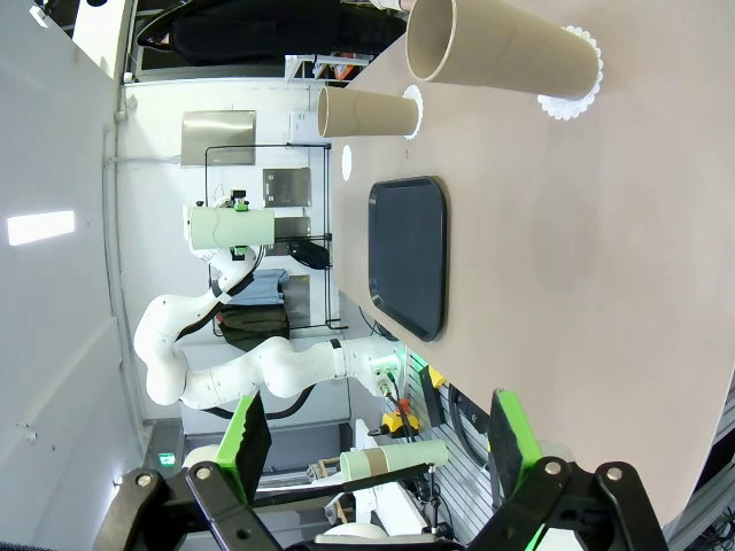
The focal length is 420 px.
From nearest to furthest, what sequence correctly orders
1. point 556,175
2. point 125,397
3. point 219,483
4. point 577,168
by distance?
point 219,483, point 577,168, point 556,175, point 125,397

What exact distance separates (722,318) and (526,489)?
0.792 feet

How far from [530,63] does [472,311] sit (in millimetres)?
343

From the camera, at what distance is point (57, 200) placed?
100.11 inches

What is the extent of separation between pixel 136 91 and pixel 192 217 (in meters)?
4.092

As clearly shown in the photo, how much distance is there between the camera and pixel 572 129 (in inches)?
13.41

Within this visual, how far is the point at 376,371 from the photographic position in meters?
1.160

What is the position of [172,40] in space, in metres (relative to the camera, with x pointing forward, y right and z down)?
(1.971, -1.180, -1.469)

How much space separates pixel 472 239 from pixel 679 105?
1.088 ft

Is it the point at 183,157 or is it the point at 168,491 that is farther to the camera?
the point at 183,157

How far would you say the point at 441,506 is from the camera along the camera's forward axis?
975mm

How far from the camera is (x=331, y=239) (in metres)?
4.611

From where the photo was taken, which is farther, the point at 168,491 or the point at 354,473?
the point at 354,473

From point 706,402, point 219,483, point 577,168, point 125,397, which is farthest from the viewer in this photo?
point 125,397

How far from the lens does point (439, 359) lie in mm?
644

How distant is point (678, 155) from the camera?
23.6 cm

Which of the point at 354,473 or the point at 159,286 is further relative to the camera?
the point at 159,286

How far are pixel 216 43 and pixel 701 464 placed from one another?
8.685ft

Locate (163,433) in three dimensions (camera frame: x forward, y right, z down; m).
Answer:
(4.451, -2.547, 1.823)

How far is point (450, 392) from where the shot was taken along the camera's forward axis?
0.885 metres

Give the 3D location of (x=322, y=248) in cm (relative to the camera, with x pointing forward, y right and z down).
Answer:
(456.6, -53.0, -41.5)

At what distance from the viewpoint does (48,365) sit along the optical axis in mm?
2350

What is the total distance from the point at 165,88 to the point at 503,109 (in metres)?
4.441
